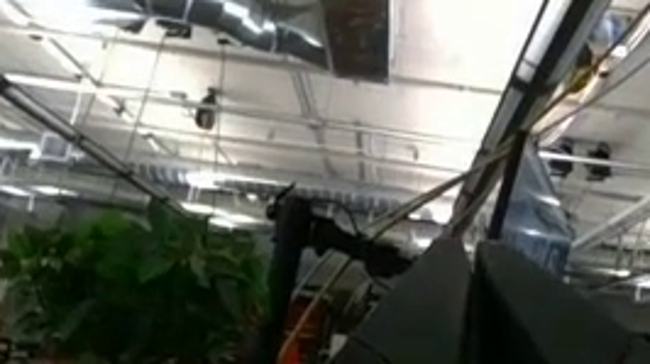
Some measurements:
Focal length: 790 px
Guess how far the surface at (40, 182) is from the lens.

about 496.2 centimetres

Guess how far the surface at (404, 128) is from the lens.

about 456.0 centimetres

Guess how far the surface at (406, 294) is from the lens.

about 8.6 centimetres

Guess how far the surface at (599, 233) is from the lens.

about 463.4 centimetres

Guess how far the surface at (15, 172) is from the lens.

about 495.5 centimetres

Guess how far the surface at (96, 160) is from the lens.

about 498.9 centimetres

